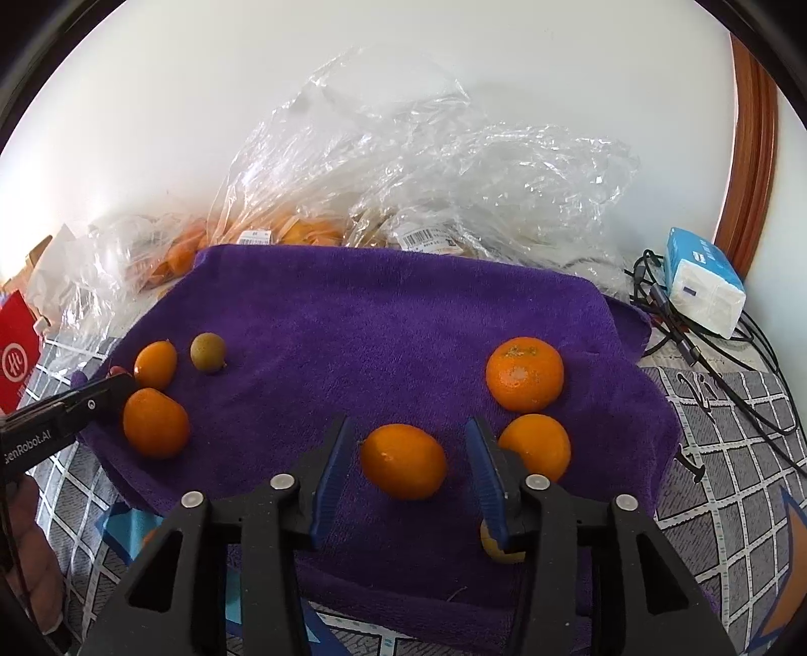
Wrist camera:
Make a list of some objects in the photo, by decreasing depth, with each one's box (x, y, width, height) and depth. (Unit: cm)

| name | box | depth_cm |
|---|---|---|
| orange fruit | [174, 220, 32, 29] | 30.2 |
| orange fruit | [166, 240, 33, 37] | 29.1 |
| orange fruit | [147, 262, 24, 25] | 28.3 |
| orange fruit | [280, 220, 64, 26] | 27.2 |
| clear plastic bag | [207, 48, 431, 248] | 26.8 |
| black cable | [628, 249, 179, 230] | 23.8 |
| purple towel | [83, 246, 596, 406] | 19.9 |
| small yellow-green fruit | [190, 333, 36, 40] | 17.1 |
| orange fruit | [134, 341, 44, 49] | 15.6 |
| orange fruit | [486, 337, 78, 76] | 14.1 |
| orange fruit | [498, 414, 73, 68] | 11.4 |
| orange fruit | [360, 424, 87, 77] | 10.1 |
| small yellow-green fruit | [480, 520, 46, 45] | 9.7 |

